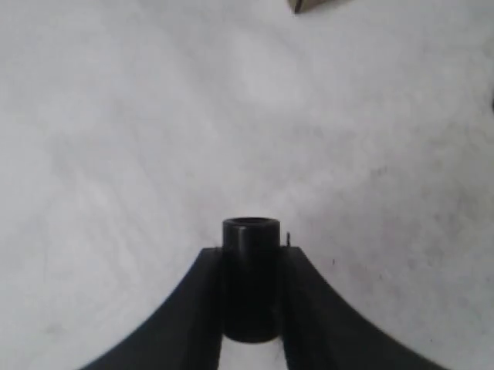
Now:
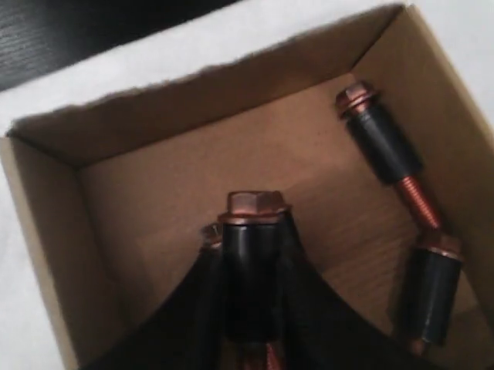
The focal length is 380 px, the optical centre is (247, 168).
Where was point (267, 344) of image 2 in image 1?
moved
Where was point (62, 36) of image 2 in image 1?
out of view
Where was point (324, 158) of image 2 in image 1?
out of view
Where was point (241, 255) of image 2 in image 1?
moved
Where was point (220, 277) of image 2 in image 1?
on the gripper
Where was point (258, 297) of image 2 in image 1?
moved
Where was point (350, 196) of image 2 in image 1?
out of view
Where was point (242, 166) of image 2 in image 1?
out of view
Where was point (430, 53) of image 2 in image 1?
out of view
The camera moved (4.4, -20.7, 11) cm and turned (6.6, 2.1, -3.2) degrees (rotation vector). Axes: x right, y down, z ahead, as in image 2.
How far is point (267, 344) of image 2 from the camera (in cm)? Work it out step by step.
Same point in image 1: it moved, so can't triangulate
Estimated depth ≈ 10.7 cm
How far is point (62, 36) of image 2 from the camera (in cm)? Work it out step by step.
Same point in image 1: out of view, so can't triangulate
Estimated depth ≈ 17.4 cm
